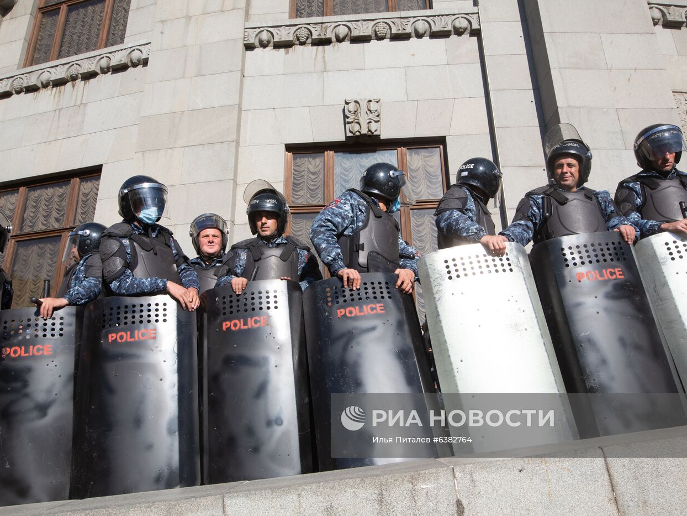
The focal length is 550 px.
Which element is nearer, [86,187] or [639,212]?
[639,212]

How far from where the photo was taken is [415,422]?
3292mm

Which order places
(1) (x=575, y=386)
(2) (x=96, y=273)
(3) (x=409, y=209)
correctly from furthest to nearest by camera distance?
(3) (x=409, y=209) → (2) (x=96, y=273) → (1) (x=575, y=386)

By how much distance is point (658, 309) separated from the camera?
12.0 feet

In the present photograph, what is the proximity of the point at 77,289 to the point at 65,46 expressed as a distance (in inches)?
313

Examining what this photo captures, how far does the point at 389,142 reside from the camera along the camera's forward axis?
26.3ft

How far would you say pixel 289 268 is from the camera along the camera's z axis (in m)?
4.57

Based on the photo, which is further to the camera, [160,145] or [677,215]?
[160,145]

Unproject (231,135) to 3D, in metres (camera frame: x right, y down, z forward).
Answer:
(-1.57, -1.72, 7.74)

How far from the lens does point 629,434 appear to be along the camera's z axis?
2.83 m

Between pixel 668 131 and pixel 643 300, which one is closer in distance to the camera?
pixel 643 300

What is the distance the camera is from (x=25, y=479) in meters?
3.52

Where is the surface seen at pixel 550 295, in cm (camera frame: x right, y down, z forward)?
(137, 25, 371)

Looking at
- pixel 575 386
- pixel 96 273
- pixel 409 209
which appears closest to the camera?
pixel 575 386

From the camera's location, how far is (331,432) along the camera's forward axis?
335 centimetres

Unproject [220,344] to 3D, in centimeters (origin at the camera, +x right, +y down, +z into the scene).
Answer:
(-82, 58, 367)

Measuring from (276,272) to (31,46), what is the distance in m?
8.75

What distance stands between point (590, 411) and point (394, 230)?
190 cm

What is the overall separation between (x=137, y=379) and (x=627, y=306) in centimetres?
313

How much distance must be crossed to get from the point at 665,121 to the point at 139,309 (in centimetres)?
688

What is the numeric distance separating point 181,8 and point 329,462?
8170mm

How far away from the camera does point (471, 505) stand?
242 centimetres

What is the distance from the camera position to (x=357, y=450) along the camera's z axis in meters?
3.25
